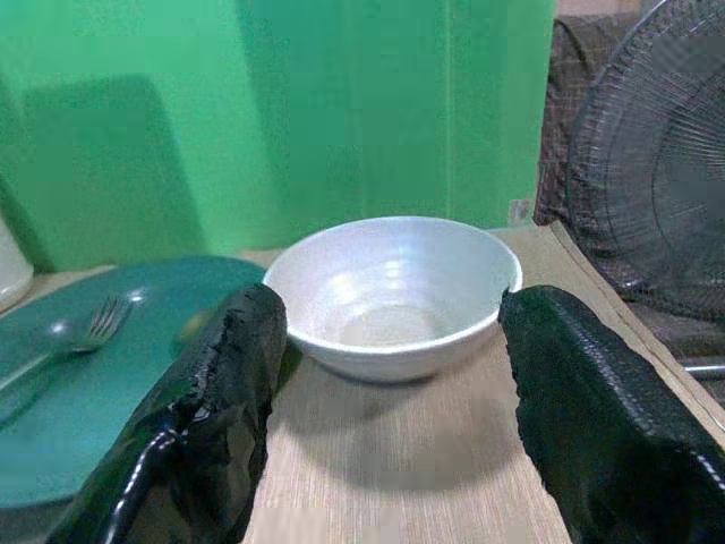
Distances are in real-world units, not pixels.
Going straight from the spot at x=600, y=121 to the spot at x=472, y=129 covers 25.5 cm.
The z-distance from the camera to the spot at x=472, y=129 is 42.0 cm.
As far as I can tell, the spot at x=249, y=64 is 39.6 cm from the camera.
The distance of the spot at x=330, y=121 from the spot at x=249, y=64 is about 8.4 cm.
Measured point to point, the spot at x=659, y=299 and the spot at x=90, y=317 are 73.3 cm apart.
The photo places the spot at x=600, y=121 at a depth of 57.0 cm.
